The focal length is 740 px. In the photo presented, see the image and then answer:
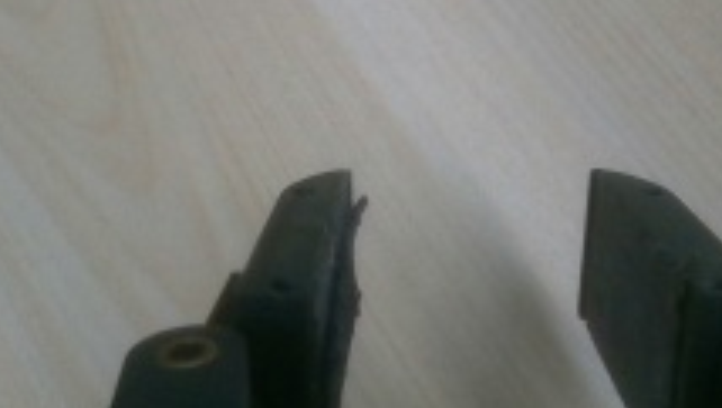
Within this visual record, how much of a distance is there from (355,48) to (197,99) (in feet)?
0.11

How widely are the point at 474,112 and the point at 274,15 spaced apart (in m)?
0.05

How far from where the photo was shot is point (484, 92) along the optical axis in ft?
0.46

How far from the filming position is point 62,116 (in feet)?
0.49

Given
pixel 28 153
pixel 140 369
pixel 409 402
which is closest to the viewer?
pixel 140 369

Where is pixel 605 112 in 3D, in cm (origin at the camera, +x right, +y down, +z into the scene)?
(4.7, -1.7, 13.6)

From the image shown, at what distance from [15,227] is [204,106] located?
42mm

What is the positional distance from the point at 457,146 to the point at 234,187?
43 mm

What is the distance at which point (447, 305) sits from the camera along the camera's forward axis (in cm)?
12.9

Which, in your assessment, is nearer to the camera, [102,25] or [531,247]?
[531,247]

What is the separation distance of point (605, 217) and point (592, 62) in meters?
0.06

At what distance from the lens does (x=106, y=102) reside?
148 mm

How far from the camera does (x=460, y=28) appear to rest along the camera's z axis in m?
0.14

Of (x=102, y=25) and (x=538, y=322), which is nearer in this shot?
(x=538, y=322)

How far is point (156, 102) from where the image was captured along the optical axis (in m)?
0.15

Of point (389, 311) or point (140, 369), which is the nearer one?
point (140, 369)

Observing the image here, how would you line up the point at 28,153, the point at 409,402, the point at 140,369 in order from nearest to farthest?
the point at 140,369
the point at 409,402
the point at 28,153

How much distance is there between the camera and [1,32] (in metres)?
0.16

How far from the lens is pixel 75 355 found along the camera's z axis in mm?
134

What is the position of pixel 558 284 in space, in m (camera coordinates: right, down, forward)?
(0.035, 0.014, 0.128)

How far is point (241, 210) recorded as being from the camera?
138mm

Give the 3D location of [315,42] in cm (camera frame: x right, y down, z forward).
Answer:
(-0.9, -3.3, 14.7)
